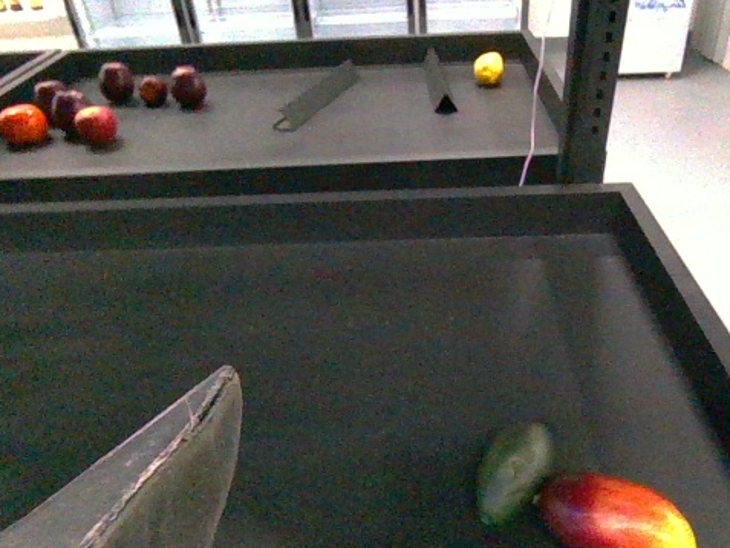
| Hand cam up/down from the tool axis for the green fruit | down |
| forward gap from the gripper tips along the tool axis to the green fruit | 273 millimeters |
| L/R of the green fruit w.r.t. gripper | right |
